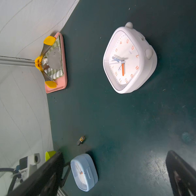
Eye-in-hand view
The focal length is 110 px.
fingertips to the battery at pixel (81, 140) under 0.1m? No.
